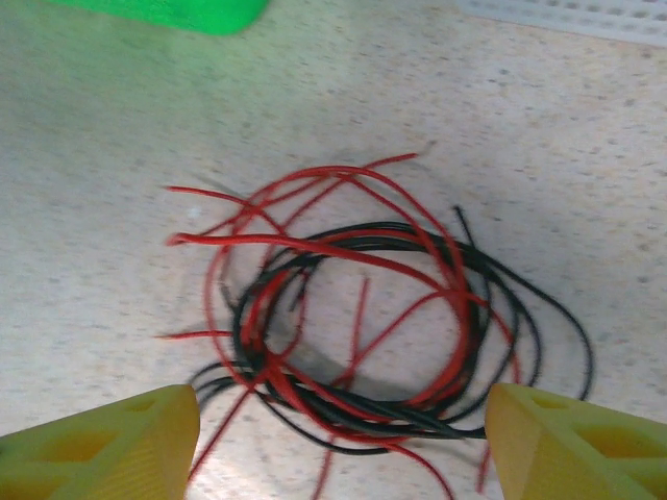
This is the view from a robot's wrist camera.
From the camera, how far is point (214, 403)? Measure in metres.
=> Depth: 0.244 m.
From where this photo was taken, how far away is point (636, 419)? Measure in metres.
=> Estimated at 0.071 m.
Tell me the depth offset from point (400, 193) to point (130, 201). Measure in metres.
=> Point (130, 201) is 0.046 m farther back.
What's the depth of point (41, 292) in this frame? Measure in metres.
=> Roughly 0.290 m.
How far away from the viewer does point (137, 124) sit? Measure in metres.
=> Maybe 0.305 m.
